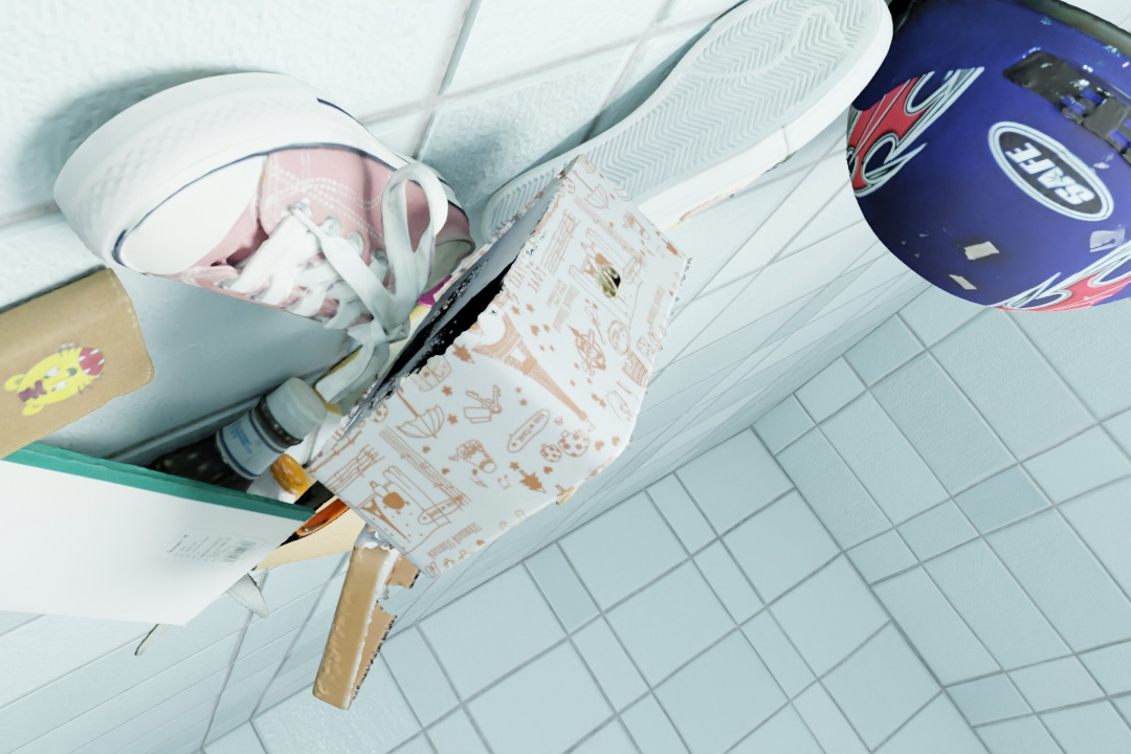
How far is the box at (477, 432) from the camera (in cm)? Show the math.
Opposite edges: (687, 267), (333, 625)
True span ≈ 25.5 cm
Apparent span = √((687 − 333)² + (625 − 267)²) = 503 px
Focal length ≈ 960 px
Depth = focal length × true span ÷ apparent span = 960 × 25.5 ÷ 503 = 48.7 cm
